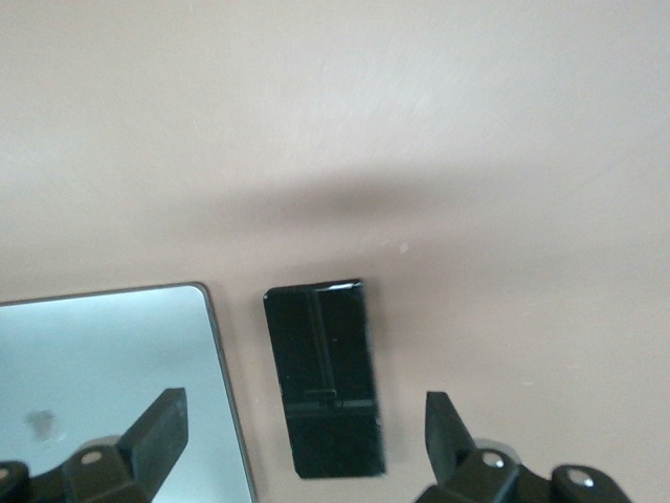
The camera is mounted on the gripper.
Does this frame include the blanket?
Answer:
nope
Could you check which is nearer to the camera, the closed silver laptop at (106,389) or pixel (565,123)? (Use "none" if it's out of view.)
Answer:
That would be pixel (565,123).
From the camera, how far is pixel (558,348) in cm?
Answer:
The camera is 28.7 centimeters from pixel (558,348).
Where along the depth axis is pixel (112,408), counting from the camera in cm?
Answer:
Its depth is about 32.2 centimeters.
